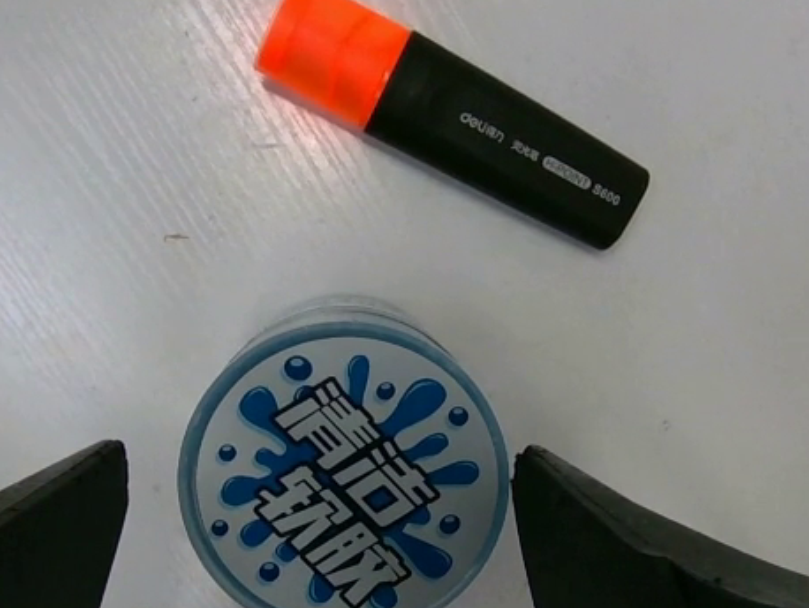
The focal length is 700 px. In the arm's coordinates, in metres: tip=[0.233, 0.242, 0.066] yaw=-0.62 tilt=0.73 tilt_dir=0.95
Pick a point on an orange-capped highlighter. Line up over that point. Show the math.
Orange-capped highlighter: at (338, 53)
Where the gripper would land: (316, 460)
Offset right in the picture ≈ 0.004 m
Offset up in the picture ≈ 0.094 m
Picture right, in the arm's axes = (cos(yaw), sin(yaw)) = (cos(-0.62), sin(-0.62)) = (0.814, -0.581)
Picture up, in the arm's axes = (-sin(yaw), cos(yaw)) = (0.581, 0.814)
Move = offset right * picture right + offset up * picture up = 0.004 * (0.814, -0.581) + 0.094 * (0.581, 0.814) = (0.058, 0.074) m
Goal = tip + move = (0.233, 0.242) + (0.058, 0.074) = (0.291, 0.316) m
Length of the move = sqrt(0.058^2 + 0.074^2) = 0.094 m
Lined up before the move (within 0.02 m)? 0.094 >= 0.02, so no
